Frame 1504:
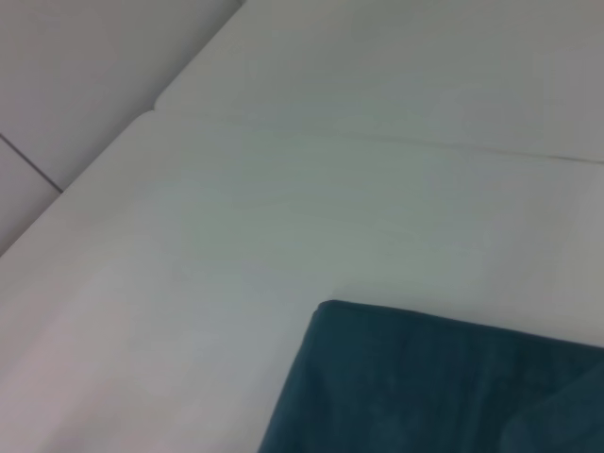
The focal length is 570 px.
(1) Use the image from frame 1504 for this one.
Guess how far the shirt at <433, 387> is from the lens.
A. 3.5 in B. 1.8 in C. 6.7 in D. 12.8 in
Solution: D
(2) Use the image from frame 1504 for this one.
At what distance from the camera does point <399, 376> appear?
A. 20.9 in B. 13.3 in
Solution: B
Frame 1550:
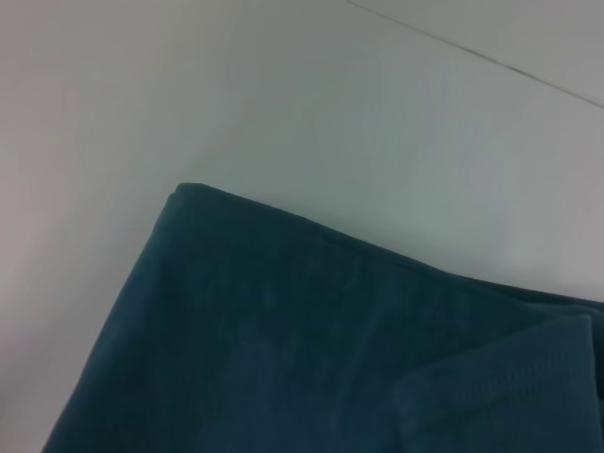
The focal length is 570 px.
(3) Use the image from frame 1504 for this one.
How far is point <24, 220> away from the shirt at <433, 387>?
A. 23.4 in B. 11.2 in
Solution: A
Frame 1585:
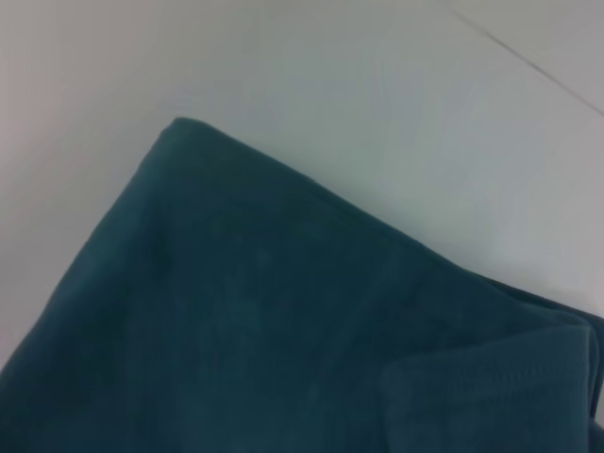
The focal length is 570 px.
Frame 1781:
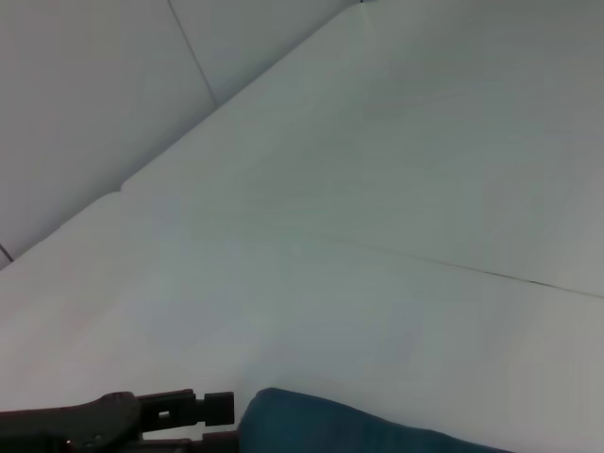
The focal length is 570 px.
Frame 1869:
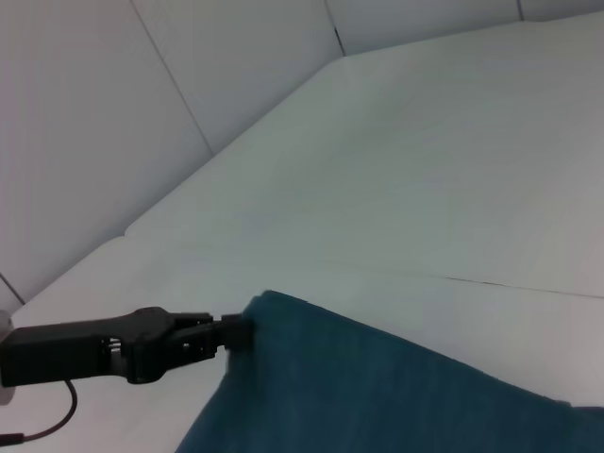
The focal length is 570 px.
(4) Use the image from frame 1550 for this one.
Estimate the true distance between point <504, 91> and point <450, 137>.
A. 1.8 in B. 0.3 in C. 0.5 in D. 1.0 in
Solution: A
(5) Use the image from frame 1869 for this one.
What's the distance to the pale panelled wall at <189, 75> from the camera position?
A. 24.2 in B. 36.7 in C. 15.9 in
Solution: B
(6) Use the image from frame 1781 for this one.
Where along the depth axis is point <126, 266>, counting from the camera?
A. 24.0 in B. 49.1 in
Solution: A
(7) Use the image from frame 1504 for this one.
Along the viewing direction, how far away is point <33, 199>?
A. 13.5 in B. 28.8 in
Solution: B
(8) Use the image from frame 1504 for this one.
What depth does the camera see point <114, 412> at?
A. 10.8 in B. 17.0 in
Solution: B
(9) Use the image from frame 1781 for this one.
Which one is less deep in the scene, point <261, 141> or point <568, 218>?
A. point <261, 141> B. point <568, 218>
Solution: B
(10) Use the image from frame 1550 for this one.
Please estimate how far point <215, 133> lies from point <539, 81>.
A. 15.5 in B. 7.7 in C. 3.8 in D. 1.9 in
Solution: B
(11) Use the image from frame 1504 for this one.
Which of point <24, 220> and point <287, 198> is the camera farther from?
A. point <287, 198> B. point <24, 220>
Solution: B
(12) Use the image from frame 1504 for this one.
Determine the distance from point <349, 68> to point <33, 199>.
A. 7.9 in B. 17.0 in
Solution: B
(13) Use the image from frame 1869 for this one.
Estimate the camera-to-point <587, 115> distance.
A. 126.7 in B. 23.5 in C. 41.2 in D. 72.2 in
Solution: B
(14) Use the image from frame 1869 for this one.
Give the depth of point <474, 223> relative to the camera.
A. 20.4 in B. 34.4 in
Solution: A
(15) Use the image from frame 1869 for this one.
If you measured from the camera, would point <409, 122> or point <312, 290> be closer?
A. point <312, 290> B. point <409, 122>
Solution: A
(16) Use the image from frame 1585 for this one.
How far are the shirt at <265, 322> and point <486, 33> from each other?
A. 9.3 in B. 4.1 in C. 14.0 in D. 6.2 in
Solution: A
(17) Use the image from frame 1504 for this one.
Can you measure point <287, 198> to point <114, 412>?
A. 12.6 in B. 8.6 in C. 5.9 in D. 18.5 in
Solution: B
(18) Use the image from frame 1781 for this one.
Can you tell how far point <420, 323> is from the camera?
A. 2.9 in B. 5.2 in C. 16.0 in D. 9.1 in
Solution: C
